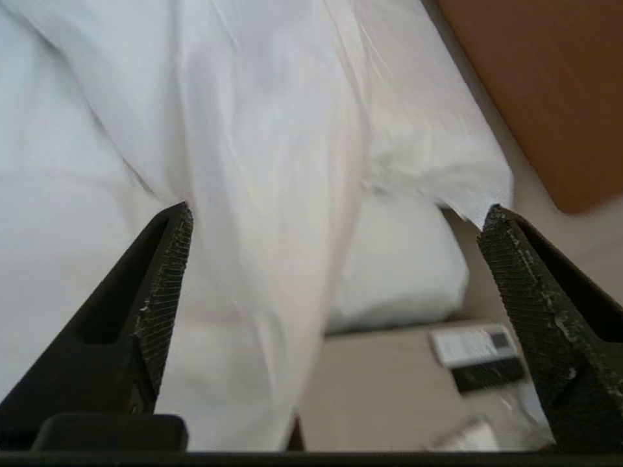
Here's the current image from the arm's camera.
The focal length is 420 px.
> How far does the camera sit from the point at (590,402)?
Around 74 millimeters.
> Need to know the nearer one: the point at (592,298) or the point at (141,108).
The point at (592,298).
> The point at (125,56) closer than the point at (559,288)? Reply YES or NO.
NO.
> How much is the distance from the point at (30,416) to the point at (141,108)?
Around 338 millimeters.
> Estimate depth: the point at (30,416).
Around 62 millimeters.
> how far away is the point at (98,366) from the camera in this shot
Around 71 millimeters.
